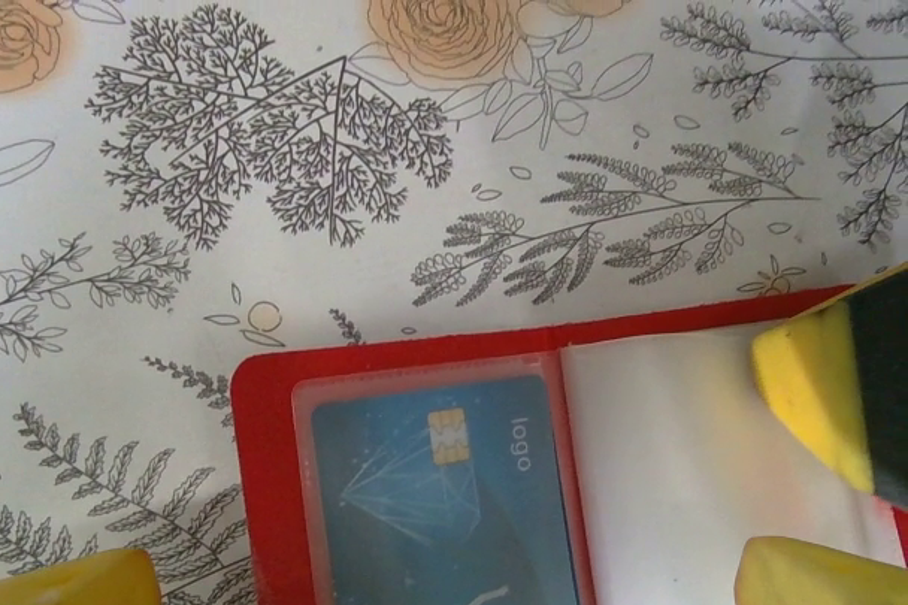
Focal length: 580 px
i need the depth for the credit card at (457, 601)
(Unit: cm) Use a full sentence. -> The distance from the camera to the credit card at (457, 601) is 12 cm.
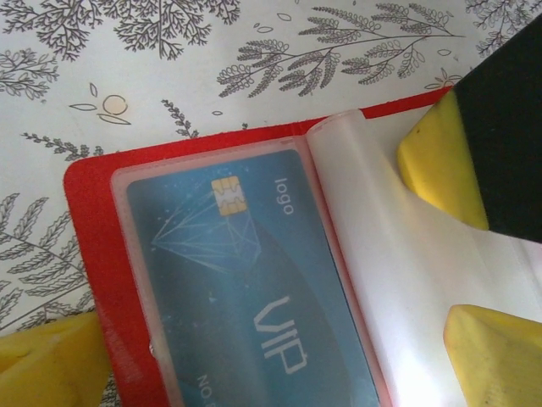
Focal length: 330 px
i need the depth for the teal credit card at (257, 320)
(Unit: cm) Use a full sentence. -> The distance from the camera to the teal credit card at (257, 320) is 9 cm.
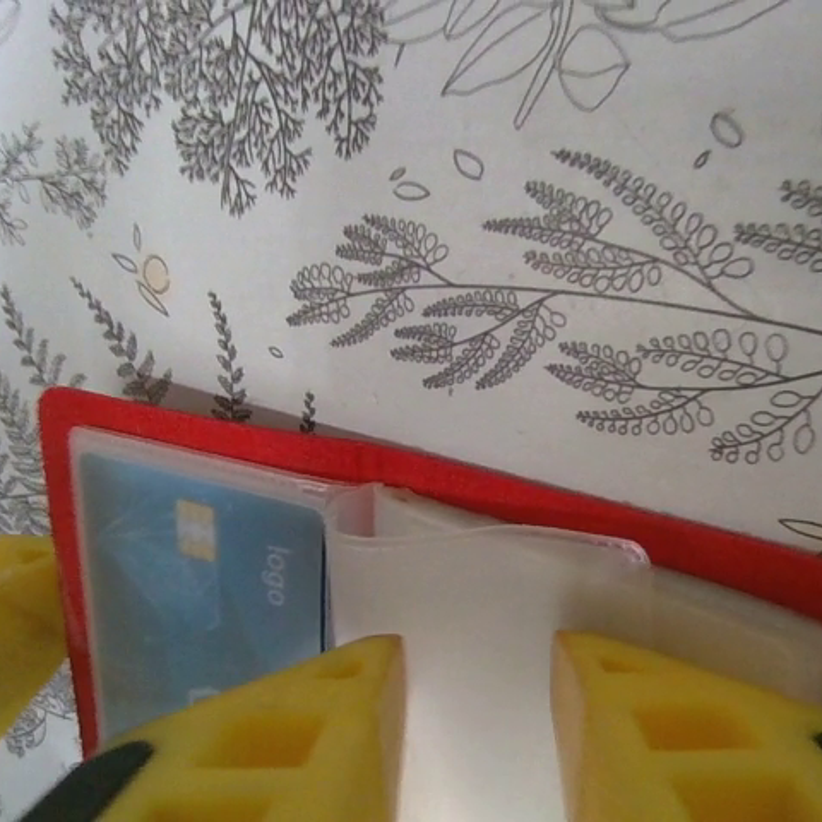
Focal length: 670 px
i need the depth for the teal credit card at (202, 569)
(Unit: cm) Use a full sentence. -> The distance from the camera to the teal credit card at (202, 569) is 12 cm.
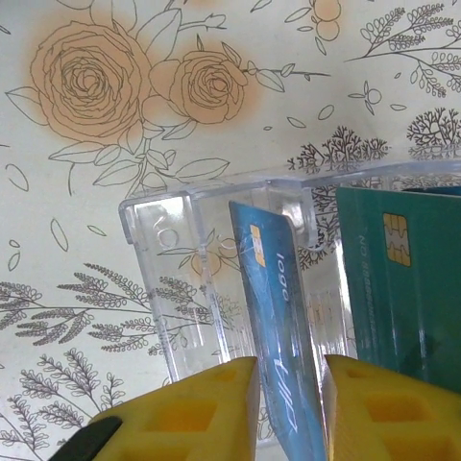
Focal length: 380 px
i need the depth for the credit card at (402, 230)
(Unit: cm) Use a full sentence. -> The distance from the camera to the credit card at (402, 230) is 8 cm.
